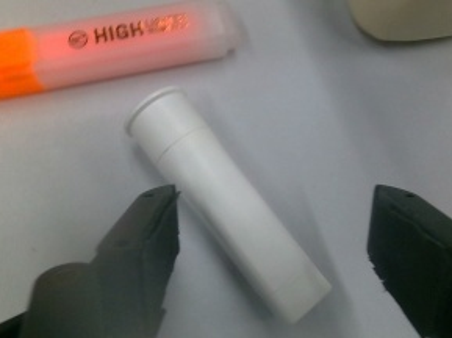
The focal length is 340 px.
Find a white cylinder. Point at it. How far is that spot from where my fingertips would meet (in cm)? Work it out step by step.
Where the fingertips would meet: pixel (270, 207), depth ≈ 11.2 cm
White cylinder: pixel (169, 129), depth ≈ 11.3 cm
Forward = object depth - fingertip depth = 11.3 - 11.2 = 0.1 cm
Right of the fingertips ≈ -3.3 cm
Down from the fingertips ≈ -2.6 cm
Straight-line distance = √(forward² + right² + down²) = √(0.1² + (-3.3)² + (-2.6)²) = 4.2 cm
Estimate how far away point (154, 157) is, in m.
0.119
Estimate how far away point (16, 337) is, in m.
0.060
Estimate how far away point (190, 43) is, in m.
0.136
